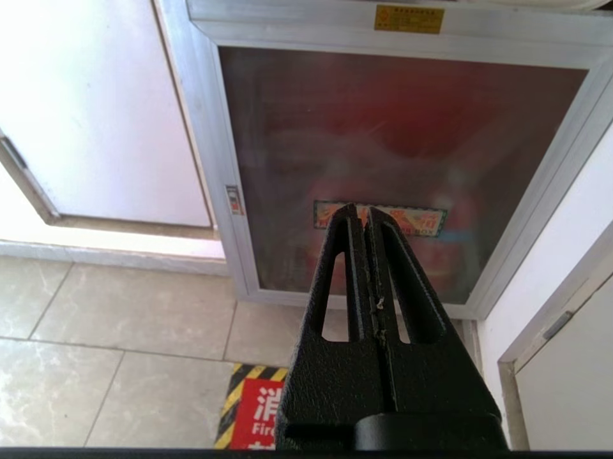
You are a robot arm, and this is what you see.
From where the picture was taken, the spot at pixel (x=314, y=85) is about 66 cm away.
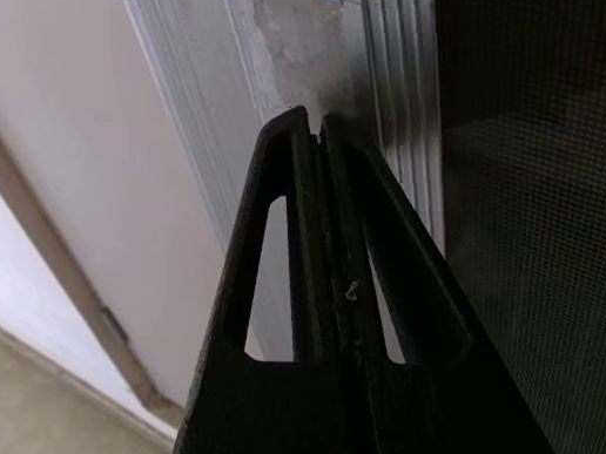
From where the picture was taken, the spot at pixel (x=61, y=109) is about 73 cm away.
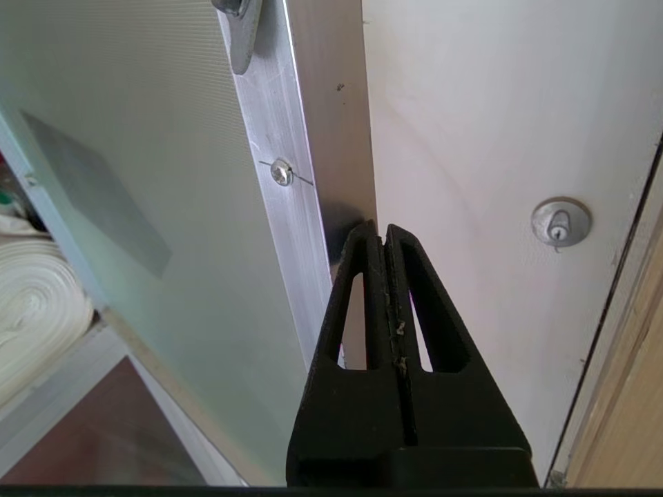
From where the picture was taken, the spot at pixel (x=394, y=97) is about 41 cm away.
